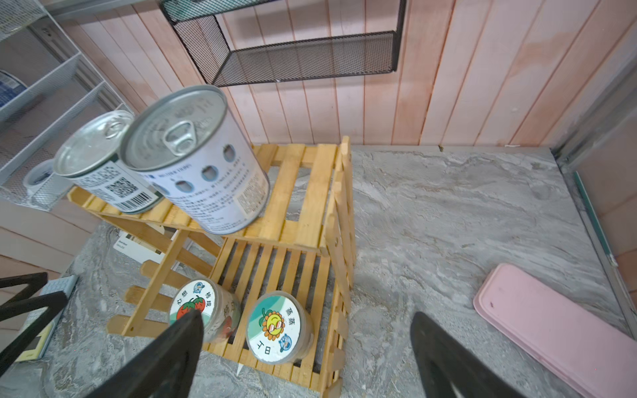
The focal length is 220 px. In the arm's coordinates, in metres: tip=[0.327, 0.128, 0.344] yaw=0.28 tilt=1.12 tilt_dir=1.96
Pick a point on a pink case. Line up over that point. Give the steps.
Pink case: at (567, 336)
Spot straight below the gripper: (352, 361)
Error right in the picture ≈ 0.287 m
Error up in the picture ≈ 0.024 m
Picture right, in the arm's axes = (cos(yaw), sin(yaw)) = (cos(0.28), sin(0.28)) = (0.961, 0.276)
Picture up, in the arm's axes = (-sin(yaw), cos(yaw)) = (-0.276, 0.961)
Move = error right × picture right + error up × picture up = 0.287 × (0.961, 0.276) + 0.024 × (-0.276, 0.961) = (0.269, 0.102) m
Target = tip + move = (0.327, 0.128) + (0.269, 0.102) = (0.596, 0.230) m
Distance to move = √(0.269² + 0.102²) = 0.288 m
Lined up already (within 0.02 m)? 0.288 ≥ 0.02, so no
